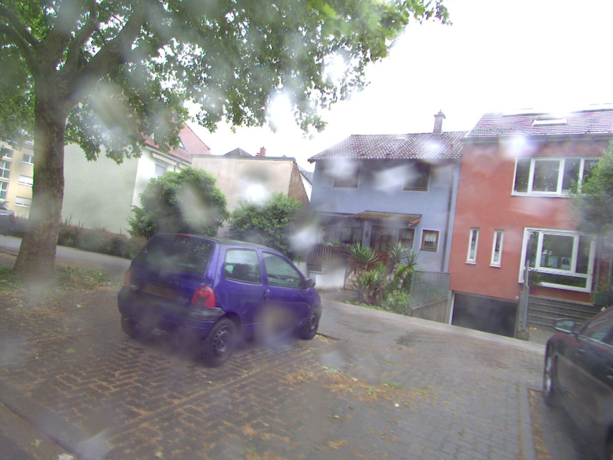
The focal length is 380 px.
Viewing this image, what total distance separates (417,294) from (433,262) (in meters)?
5.90

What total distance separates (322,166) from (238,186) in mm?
5640

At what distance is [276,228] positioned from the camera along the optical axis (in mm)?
17322

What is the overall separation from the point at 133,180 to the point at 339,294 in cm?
1839

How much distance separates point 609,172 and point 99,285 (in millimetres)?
11925

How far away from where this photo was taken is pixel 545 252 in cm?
1440

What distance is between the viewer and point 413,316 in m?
10.2

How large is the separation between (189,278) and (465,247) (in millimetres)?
14026

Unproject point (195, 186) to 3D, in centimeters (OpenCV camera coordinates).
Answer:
(-510, -194, 1730)

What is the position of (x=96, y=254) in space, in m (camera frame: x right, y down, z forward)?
(-8.97, 1.00, 15.81)

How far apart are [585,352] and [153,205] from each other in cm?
1840

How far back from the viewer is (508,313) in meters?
15.1

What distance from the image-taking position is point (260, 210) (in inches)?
693

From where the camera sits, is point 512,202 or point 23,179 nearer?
point 512,202

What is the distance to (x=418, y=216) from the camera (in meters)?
16.7

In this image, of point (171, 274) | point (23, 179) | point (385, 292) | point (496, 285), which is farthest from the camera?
point (23, 179)

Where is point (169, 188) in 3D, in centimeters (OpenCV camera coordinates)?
(-620, -182, 1701)

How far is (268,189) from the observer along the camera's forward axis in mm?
21542

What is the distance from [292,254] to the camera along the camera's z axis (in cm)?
1843

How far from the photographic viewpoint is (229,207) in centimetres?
2238

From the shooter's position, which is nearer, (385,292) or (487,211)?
(385,292)

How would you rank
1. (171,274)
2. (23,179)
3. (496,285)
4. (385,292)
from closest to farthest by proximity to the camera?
(171,274) → (385,292) → (496,285) → (23,179)

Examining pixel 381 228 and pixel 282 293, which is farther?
pixel 381 228
